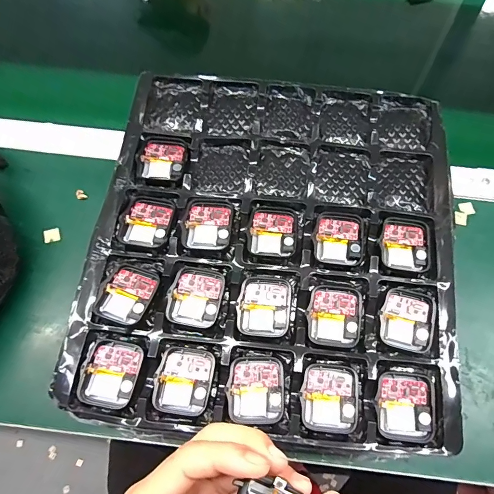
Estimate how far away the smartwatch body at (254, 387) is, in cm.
23.8
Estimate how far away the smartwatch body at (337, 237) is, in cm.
26.8
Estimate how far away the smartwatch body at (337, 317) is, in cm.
25.1
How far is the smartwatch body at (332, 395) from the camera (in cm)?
23.6
